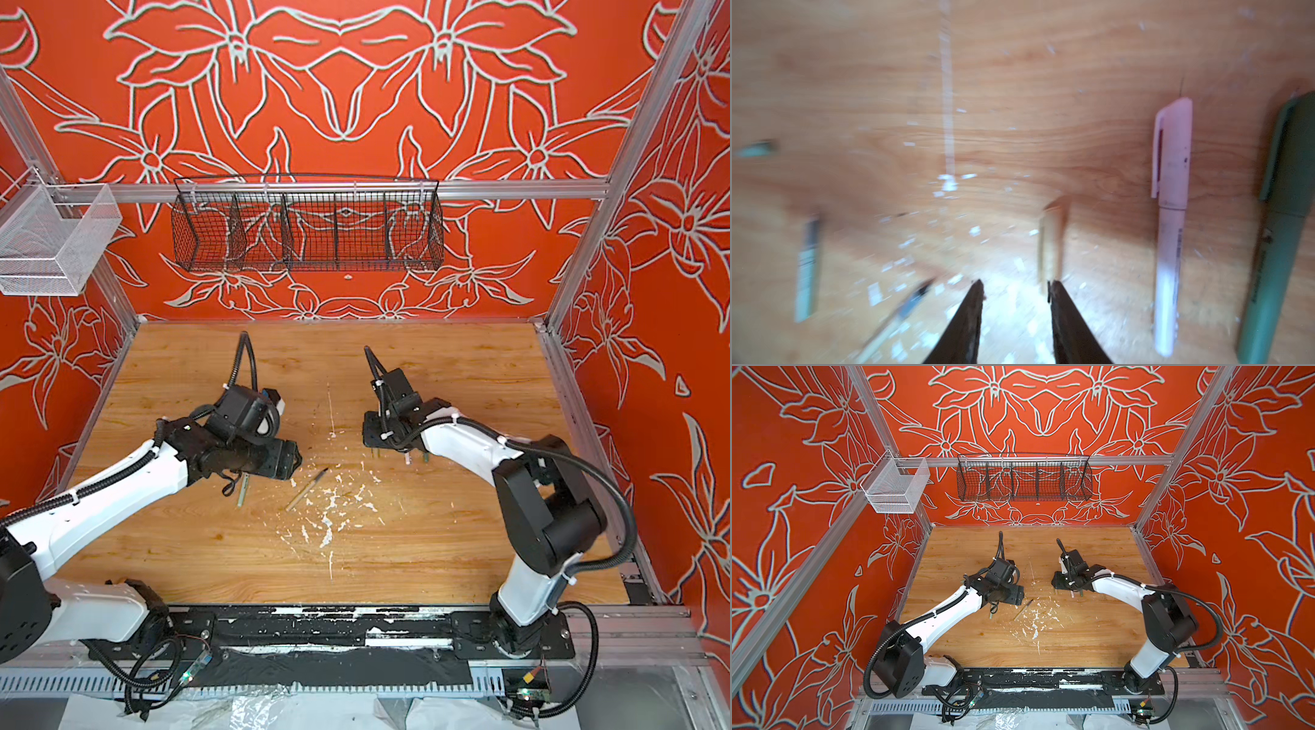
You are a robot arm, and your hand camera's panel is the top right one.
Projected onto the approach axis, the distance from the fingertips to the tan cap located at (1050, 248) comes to 49 millimetres.
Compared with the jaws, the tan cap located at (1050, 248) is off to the right.
